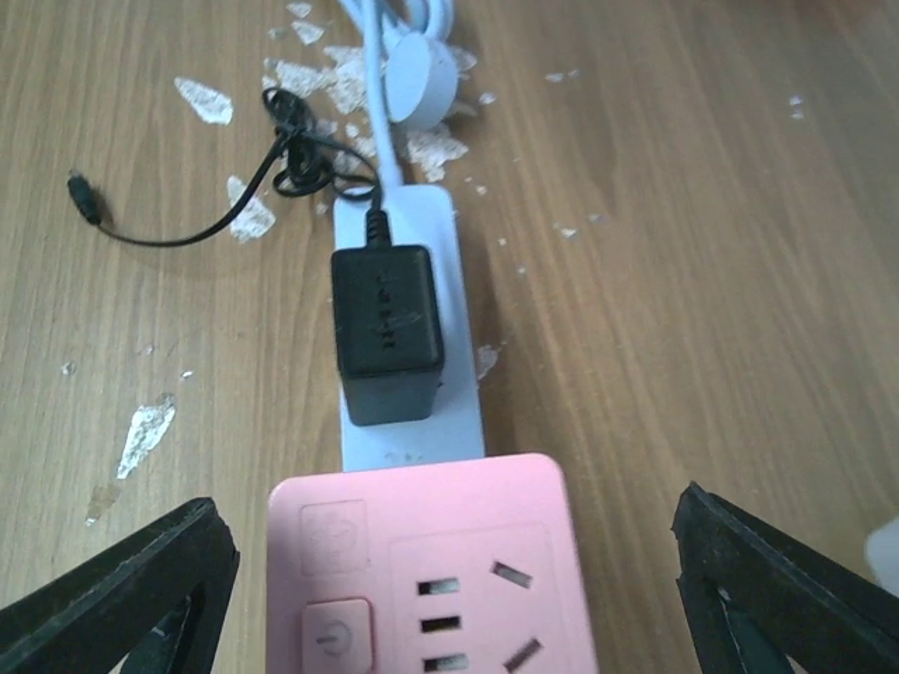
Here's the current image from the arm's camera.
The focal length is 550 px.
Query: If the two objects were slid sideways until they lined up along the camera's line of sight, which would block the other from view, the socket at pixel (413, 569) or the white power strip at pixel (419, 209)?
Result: the socket
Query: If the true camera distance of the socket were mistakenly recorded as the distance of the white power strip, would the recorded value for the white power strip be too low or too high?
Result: too low
